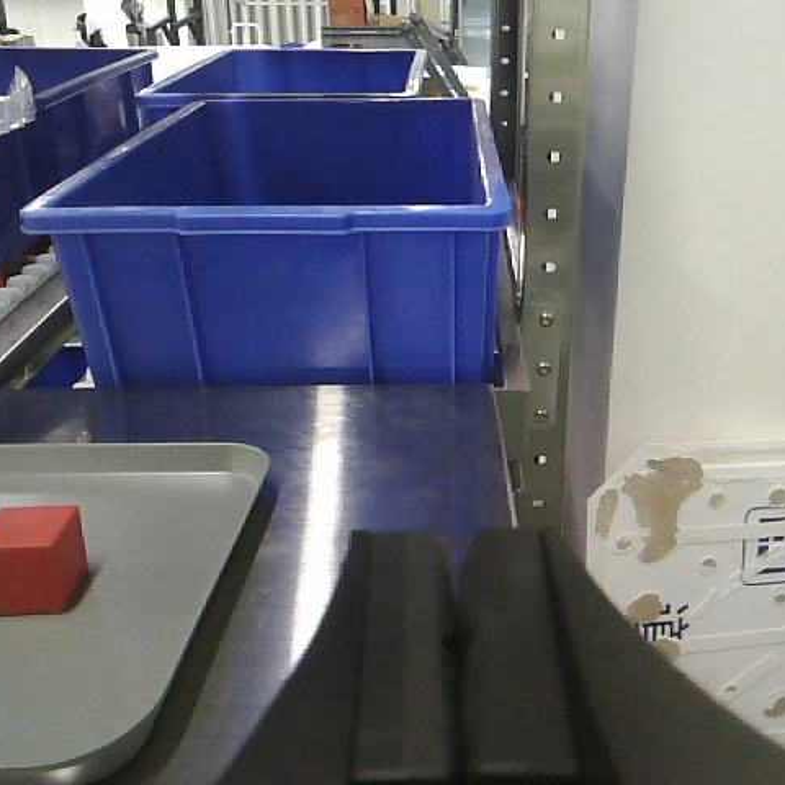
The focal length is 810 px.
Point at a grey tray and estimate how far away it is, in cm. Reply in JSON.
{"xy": [41, 699], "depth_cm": 31.0}
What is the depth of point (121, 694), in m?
0.312
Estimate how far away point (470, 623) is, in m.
0.093
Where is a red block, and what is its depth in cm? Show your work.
Location: (26, 556)
Edges: (25, 508), (30, 614)
Span in the image = √((30 − 25)² + (614 − 508)²) = 106 px
Real span ≈ 4.7 cm
Depth = focal length × real span ÷ span in the image = 810 × 4.7 ÷ 106 = 35.9 cm
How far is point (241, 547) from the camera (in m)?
0.414
